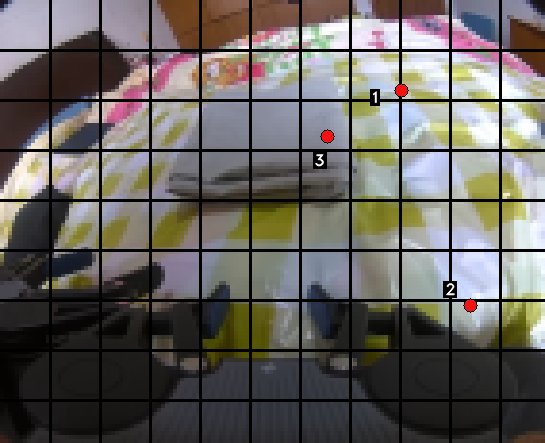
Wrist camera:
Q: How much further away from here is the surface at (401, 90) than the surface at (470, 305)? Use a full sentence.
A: The additional distance from the camera to the surface at (401, 90), beyond the surface at (470, 305), is 20.4 centimetres.
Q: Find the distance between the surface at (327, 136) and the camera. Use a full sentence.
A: The surface at (327, 136) has a depth from the camera of 25.3 centimetres.
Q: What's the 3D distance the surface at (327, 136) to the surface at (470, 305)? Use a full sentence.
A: Going straight from the surface at (327, 136) to the surface at (470, 305) covers 20.7 centimetres.
